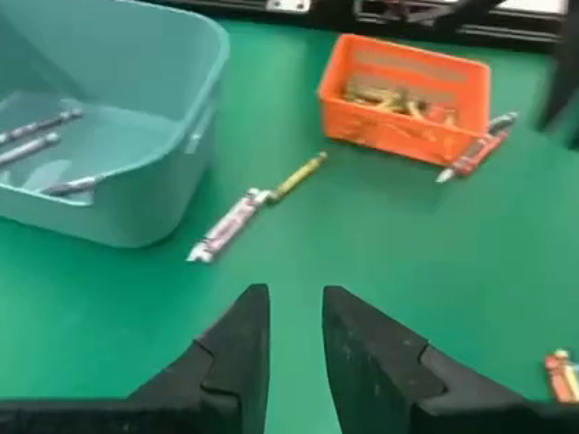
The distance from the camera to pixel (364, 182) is 44.2 cm.
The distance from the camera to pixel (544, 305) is 38.0 cm.
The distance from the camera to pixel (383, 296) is 37.1 cm.
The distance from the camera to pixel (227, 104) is 49.1 cm.
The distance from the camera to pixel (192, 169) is 36.5 cm.
